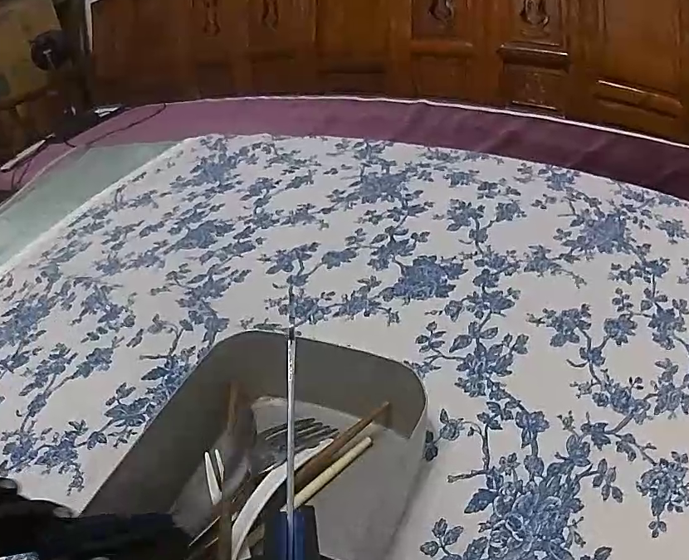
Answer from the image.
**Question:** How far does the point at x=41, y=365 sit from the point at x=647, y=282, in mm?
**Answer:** 509 mm.

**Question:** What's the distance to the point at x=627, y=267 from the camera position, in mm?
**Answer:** 394 mm.

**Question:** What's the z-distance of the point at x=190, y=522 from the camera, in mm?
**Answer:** 239 mm.

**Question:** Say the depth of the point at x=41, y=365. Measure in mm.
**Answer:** 367 mm.

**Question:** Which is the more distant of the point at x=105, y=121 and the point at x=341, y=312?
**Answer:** The point at x=105, y=121.

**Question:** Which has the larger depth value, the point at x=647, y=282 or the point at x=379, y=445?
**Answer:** The point at x=647, y=282.

